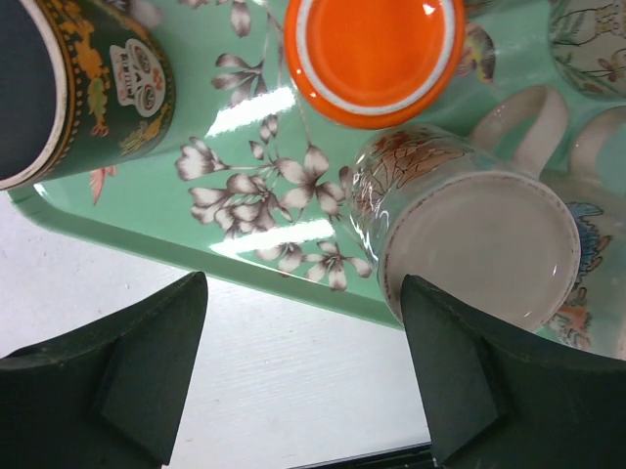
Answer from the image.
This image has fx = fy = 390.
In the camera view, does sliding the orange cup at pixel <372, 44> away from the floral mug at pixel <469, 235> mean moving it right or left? left
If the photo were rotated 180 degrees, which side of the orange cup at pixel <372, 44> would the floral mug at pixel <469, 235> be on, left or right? left
